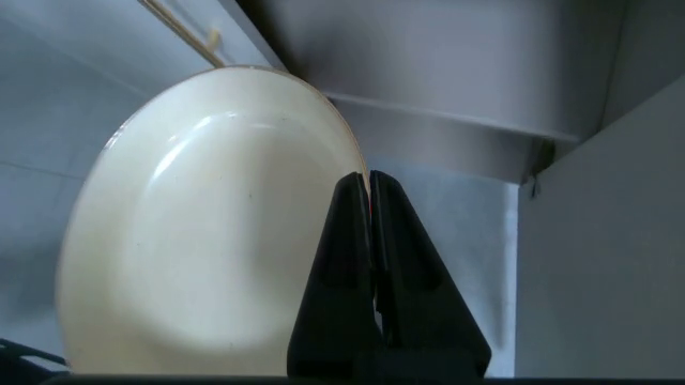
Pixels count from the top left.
Query: Report the depth value at the surface at <362, 79>.
A) 52.9 cm
B) 244.4 cm
C) 113.7 cm
D) 24.6 cm
Result: A
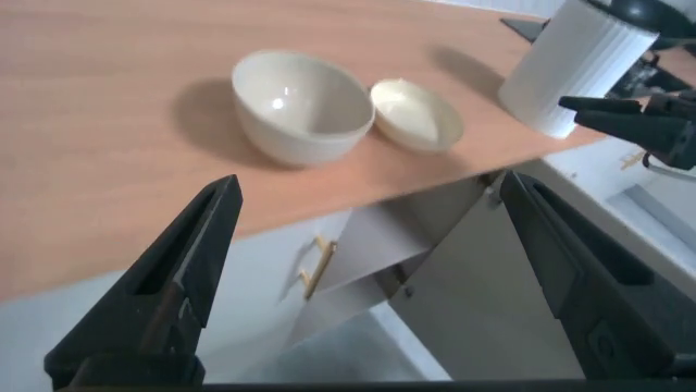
Query: Report the depth value at the surface at <519, 80>.
A) 41.4 cm
B) 60.9 cm
Result: B
